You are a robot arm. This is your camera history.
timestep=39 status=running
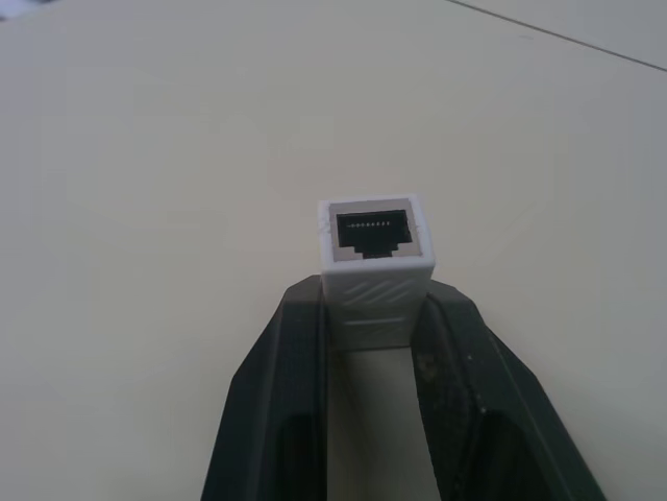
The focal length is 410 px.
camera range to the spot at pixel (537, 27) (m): 0.192
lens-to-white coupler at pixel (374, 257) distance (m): 0.075
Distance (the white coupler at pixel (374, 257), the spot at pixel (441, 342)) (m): 0.019
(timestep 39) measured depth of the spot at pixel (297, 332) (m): 0.070
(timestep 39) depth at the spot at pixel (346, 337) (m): 0.089
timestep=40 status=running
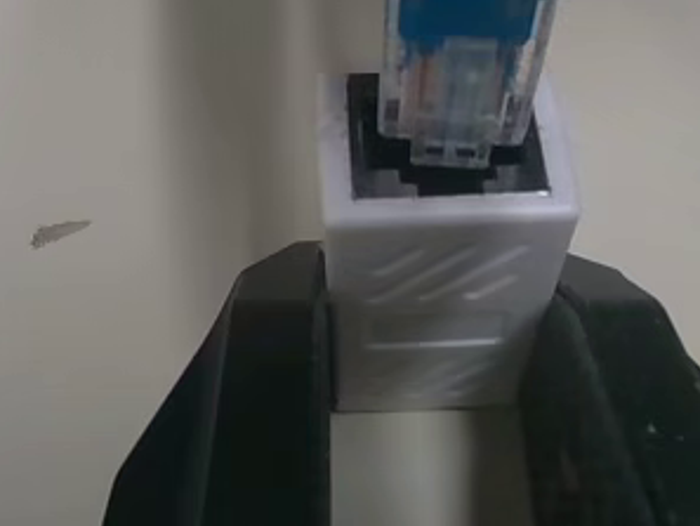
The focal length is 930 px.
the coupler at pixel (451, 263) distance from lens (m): 0.078
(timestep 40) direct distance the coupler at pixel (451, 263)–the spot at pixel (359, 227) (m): 0.009
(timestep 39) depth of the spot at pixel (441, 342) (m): 0.070
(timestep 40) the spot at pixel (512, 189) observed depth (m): 0.076
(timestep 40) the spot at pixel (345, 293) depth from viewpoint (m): 0.082
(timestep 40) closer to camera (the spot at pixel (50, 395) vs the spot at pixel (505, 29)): spot at pixel (505, 29)
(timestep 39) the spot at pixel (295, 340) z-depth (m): 0.068
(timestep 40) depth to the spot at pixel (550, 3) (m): 0.066
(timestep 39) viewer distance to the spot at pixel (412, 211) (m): 0.080
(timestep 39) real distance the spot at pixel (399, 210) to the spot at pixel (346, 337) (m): 0.030
